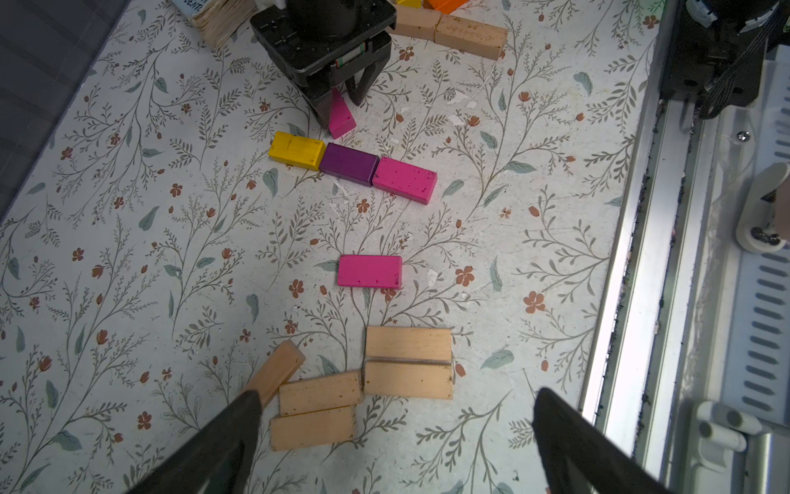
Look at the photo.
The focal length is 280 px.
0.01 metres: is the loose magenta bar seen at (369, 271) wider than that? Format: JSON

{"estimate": true}

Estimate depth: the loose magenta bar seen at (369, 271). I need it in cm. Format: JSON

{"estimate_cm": 26.0}

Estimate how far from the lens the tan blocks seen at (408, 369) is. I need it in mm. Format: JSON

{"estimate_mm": 238}

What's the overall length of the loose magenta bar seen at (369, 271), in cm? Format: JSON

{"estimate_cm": 6.1}

